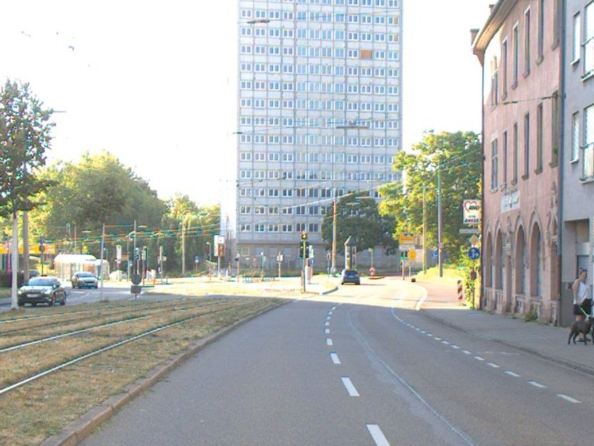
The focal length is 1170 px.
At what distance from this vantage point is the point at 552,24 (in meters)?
38.0

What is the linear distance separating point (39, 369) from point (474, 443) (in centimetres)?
719

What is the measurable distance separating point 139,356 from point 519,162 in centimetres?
2821

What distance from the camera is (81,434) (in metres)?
10.4

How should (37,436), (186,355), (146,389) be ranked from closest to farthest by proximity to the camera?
(37,436) → (146,389) → (186,355)

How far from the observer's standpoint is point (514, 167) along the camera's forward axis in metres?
46.5

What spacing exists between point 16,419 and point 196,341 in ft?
49.2

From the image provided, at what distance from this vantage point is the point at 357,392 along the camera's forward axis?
15497 mm

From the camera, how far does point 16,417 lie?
10.9m

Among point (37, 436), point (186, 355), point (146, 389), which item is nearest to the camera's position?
point (37, 436)

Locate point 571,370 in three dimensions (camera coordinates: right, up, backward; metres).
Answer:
(4.78, -2.45, -20.50)

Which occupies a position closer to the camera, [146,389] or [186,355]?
[146,389]

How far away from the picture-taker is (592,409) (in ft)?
46.7

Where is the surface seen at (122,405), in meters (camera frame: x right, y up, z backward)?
(-1.96, -1.95, -12.99)

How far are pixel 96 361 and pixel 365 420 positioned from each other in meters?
6.57

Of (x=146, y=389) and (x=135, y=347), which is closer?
(x=146, y=389)

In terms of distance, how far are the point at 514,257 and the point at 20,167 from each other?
62.5 ft

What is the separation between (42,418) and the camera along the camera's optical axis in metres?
10.7

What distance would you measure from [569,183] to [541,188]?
474 cm

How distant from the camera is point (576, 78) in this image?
112ft

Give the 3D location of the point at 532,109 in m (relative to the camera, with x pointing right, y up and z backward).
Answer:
(8.28, 3.79, -41.86)

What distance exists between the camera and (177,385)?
1601cm
